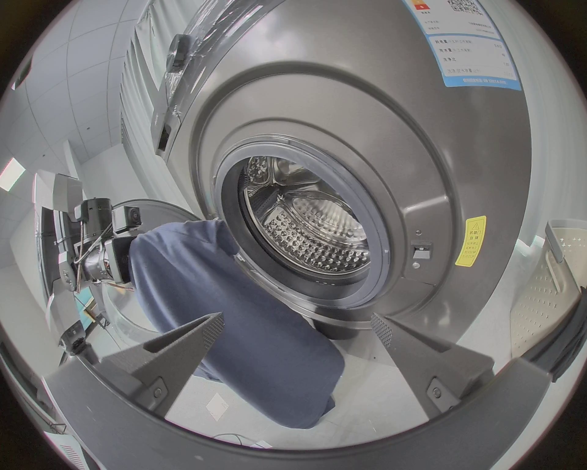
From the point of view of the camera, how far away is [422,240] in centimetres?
12.8

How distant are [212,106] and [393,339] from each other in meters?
0.285

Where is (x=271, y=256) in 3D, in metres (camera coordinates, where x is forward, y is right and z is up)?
(0.412, -0.057, -0.058)

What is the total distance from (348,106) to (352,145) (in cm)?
3.1

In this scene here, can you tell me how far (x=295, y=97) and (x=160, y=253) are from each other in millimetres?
199

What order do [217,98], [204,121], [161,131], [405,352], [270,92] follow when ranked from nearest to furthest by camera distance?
[405,352] < [270,92] < [217,98] < [204,121] < [161,131]

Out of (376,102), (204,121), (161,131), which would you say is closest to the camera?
(376,102)

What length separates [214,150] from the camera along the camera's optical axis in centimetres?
21.3

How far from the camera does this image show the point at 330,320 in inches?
12.99

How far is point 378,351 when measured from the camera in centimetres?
31.2

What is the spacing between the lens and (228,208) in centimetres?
31.2

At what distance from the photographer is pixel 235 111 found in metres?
0.149

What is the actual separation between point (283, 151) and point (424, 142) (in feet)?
0.408

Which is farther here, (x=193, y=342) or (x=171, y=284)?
(x=171, y=284)

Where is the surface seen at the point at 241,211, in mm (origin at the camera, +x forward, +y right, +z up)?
(361, -124, 54)

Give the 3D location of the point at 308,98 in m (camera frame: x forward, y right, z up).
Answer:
(0.108, 0.012, 0.114)

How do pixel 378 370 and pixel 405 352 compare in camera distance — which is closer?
pixel 405 352

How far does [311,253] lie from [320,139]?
44.2 cm

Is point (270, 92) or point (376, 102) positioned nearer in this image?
point (376, 102)

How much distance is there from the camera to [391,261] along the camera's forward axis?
161 mm

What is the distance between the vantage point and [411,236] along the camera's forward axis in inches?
5.23

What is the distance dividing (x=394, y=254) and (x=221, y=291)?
19.4 centimetres

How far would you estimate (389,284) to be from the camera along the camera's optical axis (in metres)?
0.181
